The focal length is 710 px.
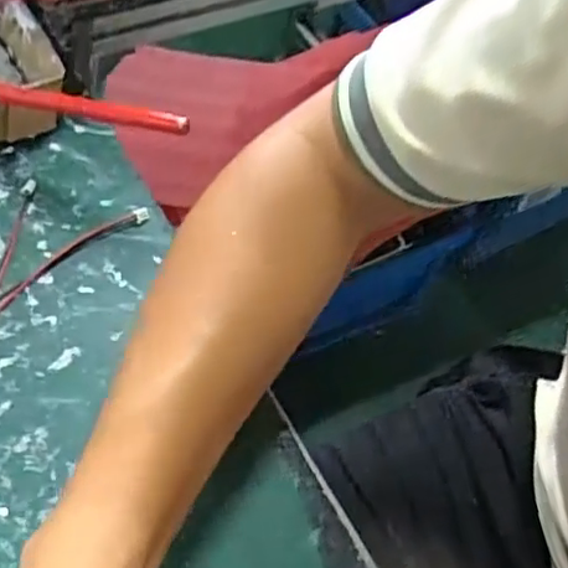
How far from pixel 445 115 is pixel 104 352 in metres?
0.196

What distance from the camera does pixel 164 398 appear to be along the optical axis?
0.259 metres

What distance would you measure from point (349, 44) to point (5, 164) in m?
0.816

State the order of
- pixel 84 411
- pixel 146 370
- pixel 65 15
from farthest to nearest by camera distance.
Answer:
pixel 65 15 → pixel 84 411 → pixel 146 370

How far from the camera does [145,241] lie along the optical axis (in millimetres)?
401

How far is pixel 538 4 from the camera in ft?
0.906

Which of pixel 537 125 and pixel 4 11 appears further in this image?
pixel 4 11

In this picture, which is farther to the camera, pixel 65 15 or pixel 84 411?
pixel 65 15

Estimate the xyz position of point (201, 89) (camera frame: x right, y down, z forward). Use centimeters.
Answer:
(-13.0, -29.8, 111.2)

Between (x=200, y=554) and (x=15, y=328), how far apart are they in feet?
0.487

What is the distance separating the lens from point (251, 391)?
0.309 m

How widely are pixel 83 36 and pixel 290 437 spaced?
35.7cm

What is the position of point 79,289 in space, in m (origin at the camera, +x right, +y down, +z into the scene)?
(-0.111, 0.003, 0.378)

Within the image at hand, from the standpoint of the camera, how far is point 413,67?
0.303 meters

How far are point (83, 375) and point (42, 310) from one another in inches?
1.72

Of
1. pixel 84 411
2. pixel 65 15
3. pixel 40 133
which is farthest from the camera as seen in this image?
pixel 65 15

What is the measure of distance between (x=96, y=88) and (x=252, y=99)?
466 mm

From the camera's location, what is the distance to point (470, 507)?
54.8 cm

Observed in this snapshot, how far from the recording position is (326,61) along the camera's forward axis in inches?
43.49

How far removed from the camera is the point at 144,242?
0.400 m

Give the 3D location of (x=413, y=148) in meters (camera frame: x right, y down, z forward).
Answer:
(0.050, -0.054, 0.298)

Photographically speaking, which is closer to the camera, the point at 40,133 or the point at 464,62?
the point at 464,62

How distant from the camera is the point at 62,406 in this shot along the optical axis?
0.338 metres
